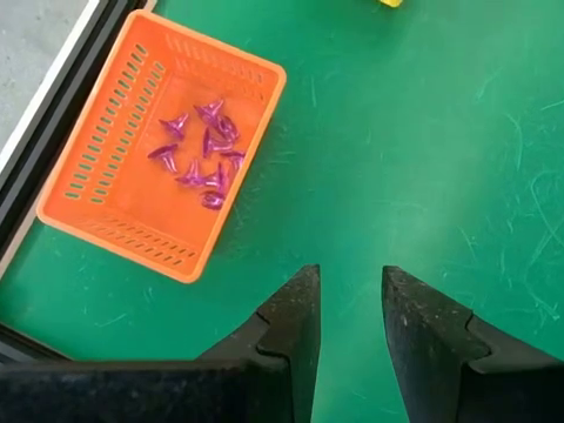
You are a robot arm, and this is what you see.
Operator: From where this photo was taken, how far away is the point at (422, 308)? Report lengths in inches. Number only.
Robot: 3.0
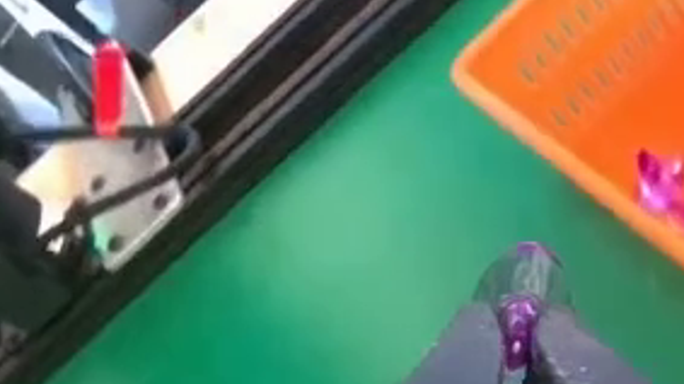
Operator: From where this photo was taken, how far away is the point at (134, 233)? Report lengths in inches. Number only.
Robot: 15.4
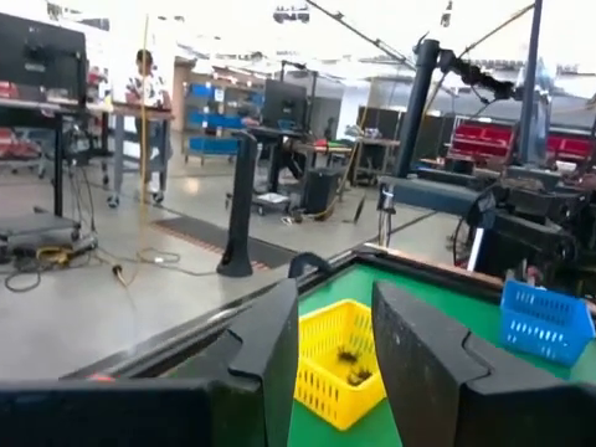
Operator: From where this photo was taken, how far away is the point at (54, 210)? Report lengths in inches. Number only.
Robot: 123.8
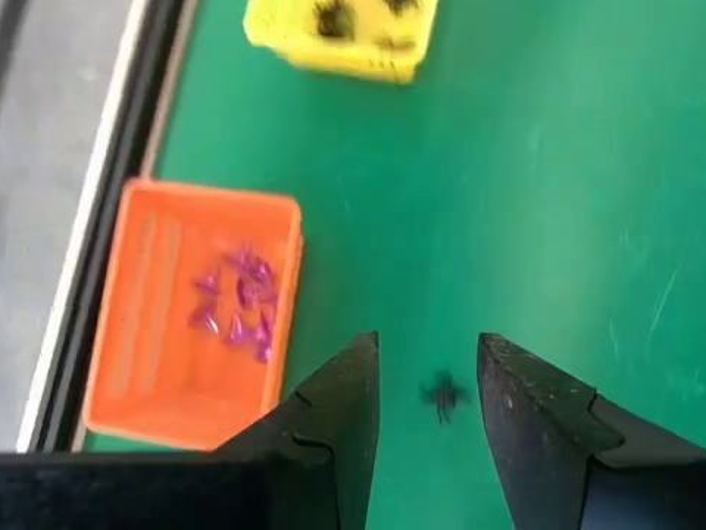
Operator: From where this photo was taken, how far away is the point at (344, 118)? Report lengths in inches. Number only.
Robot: 13.5
